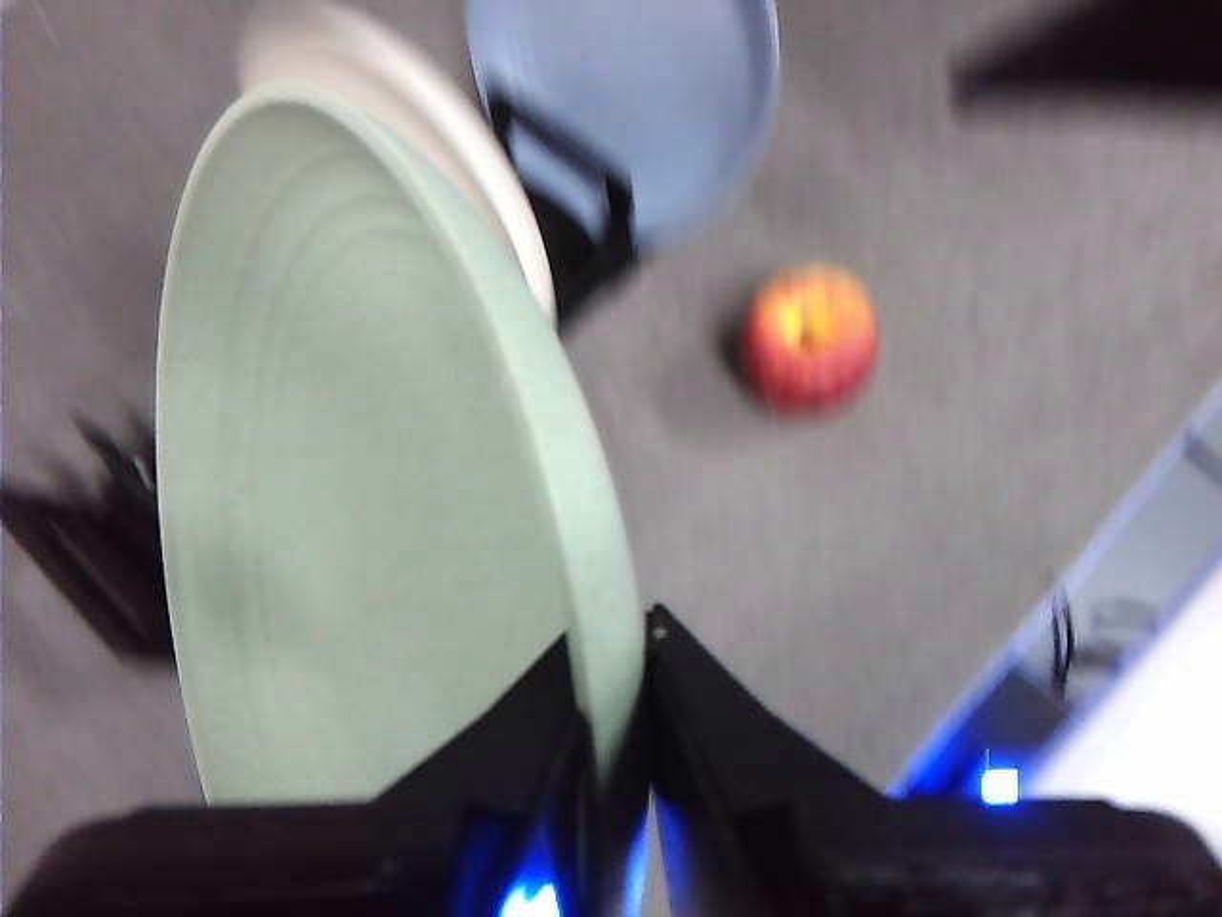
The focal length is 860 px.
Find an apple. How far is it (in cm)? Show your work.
Location: (808, 348)
Opposite edges: (741, 338), (877, 338)
Span in the image = 877 − 741 = 136 px
Real span ≈ 7.0 cm
Depth = focal length × real span ÷ span in the image = 860 × 7.0 ÷ 136 = 44.3 cm
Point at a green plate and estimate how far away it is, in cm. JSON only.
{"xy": [392, 520], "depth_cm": 18.5}
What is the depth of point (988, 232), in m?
0.515
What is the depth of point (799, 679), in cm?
43.7
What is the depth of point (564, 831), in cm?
9.5
